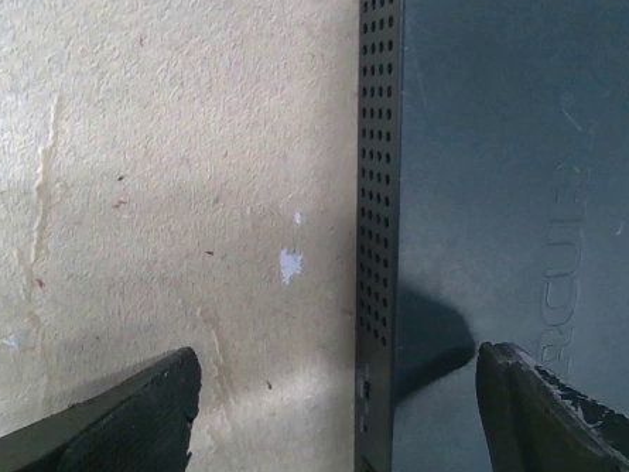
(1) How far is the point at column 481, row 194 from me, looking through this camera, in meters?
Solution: I'd estimate 0.14 m.
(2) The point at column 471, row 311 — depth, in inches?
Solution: 6 in, roughly.
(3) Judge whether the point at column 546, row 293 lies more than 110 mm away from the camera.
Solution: yes
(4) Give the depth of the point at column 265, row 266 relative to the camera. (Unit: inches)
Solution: The depth is 6 in.
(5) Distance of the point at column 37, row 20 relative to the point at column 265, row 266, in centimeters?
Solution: Around 7 cm.
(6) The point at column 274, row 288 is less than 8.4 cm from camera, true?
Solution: no
